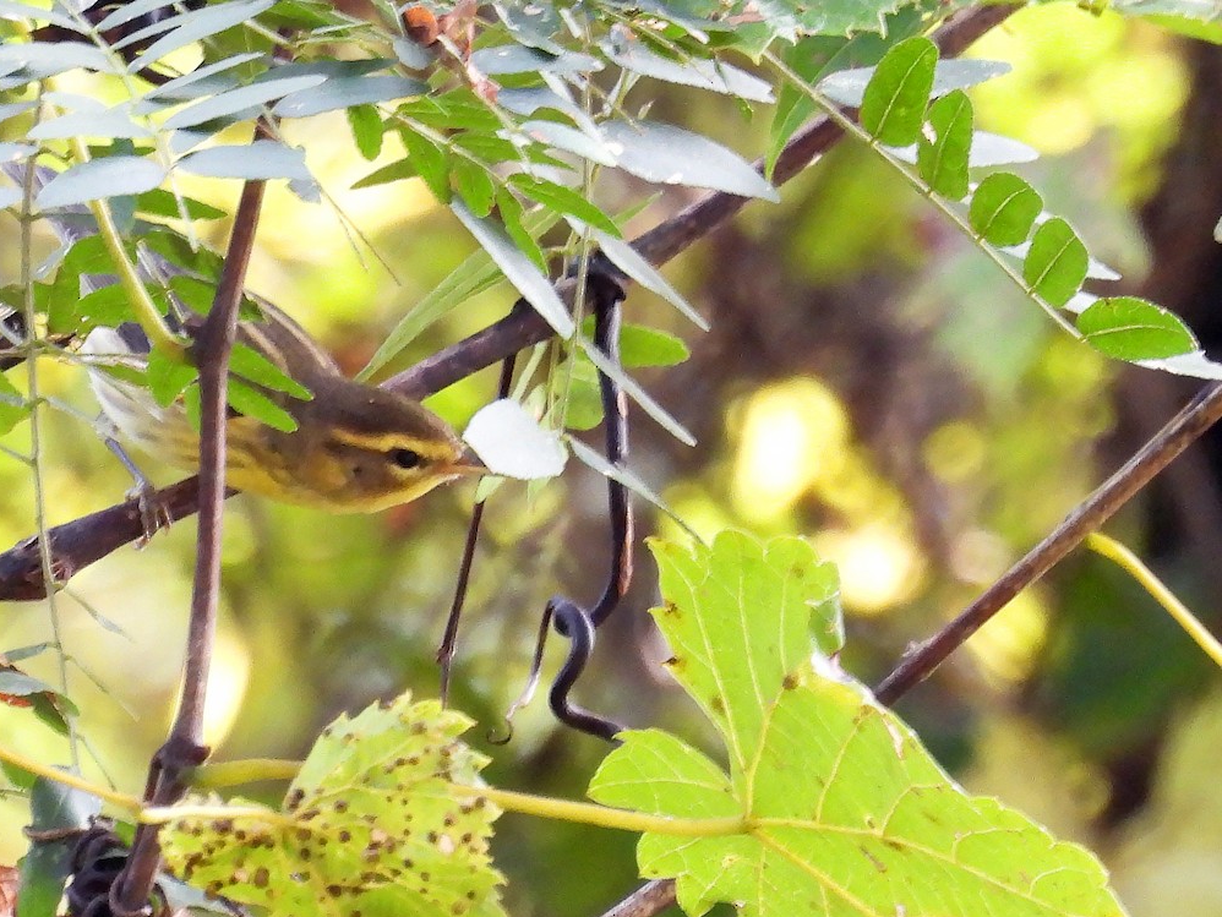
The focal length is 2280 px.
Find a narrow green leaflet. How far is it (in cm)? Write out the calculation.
Position in the image: (1134, 329)
Endpoints: (1075, 318), (1195, 340)
Span in pixels = √((1195 − 1075)² + (340 − 318)²) = 122 px
Actual span ≈ 2.6 cm
Distance = focal length × actual span / span in pixels = 2280 × 2.6 / 122 = 48.6 cm
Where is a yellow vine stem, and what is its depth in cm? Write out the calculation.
Position in the image: (489, 793)
Endpoints: (145, 811), (745, 824)
Span in pixels = √((745 − 145)² + (824 − 811)²) = 600 px
Actual span ≈ 10.9 cm
Distance = focal length × actual span / span in pixels = 2280 × 10.9 / 600 = 41.4 cm
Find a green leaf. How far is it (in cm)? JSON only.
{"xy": [47, 867], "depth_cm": 43.9}
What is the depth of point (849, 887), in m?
0.463
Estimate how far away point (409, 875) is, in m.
0.426
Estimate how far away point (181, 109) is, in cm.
41.5
